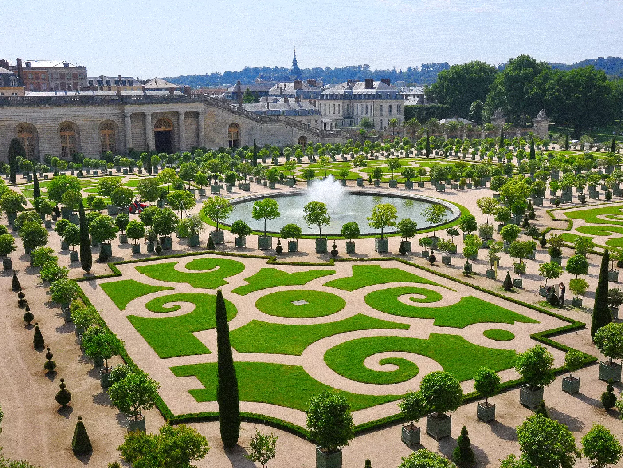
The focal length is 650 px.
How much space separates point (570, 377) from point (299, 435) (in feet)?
40.7

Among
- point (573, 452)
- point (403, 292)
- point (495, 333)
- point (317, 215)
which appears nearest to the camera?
point (573, 452)

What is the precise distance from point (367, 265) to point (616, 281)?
16.7m

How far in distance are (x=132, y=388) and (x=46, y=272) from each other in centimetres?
1813

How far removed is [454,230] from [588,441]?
31.3 m

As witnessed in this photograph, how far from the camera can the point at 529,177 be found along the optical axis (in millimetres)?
76292

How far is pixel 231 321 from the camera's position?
36.9 meters

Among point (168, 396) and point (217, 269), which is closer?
point (168, 396)

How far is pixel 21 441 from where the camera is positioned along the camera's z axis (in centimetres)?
2504

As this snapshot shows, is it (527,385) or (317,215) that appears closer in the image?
(527,385)

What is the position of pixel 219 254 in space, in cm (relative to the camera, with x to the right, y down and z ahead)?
(-721, 161, 5094)

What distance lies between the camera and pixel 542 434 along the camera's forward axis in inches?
824

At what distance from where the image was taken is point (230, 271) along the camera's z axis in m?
46.6

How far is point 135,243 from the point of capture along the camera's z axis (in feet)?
179

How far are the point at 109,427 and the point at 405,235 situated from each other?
3001 cm

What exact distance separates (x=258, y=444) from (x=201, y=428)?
4378 millimetres

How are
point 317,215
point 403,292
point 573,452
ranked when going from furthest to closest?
point 317,215 → point 403,292 → point 573,452

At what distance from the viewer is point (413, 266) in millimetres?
47116

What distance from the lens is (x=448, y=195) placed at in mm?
76112

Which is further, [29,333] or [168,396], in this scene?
[29,333]

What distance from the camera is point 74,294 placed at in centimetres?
3779

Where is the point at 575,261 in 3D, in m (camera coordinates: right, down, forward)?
(16.80, 1.73, 41.39)

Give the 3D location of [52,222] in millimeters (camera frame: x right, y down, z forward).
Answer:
(-25225, -1141, 63370)
